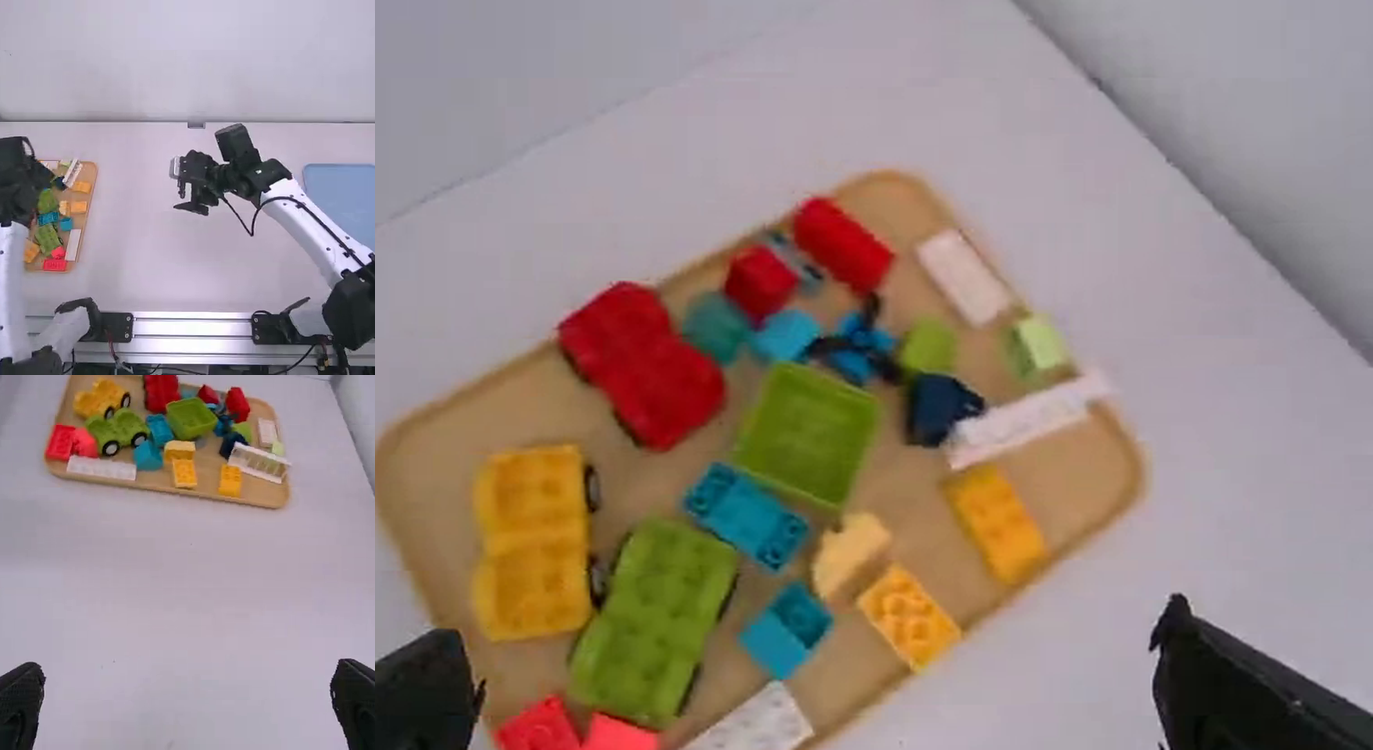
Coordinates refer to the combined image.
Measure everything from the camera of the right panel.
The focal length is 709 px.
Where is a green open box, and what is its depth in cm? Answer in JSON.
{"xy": [807, 434], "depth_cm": 38.7}
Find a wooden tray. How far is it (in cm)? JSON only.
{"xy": [425, 423], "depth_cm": 39.2}
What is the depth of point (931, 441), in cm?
40.4
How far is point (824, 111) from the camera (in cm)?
49.6
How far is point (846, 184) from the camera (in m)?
0.462
